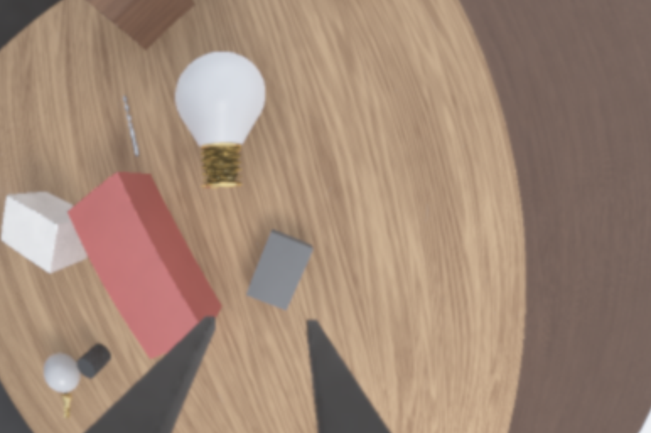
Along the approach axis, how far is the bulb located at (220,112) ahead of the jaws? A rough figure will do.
Roughly 5cm
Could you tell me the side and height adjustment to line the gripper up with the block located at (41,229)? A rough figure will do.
Left 16cm and up 3cm
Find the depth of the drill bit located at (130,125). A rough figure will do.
Roughly 19cm
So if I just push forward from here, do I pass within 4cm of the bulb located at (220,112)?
Nope
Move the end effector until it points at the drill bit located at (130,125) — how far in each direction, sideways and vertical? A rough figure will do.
Left 11cm and up 11cm
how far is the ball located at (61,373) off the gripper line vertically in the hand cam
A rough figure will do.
Down 10cm
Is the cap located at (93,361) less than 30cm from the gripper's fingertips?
Yep
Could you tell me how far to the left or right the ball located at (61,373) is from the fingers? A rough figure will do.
Left 20cm
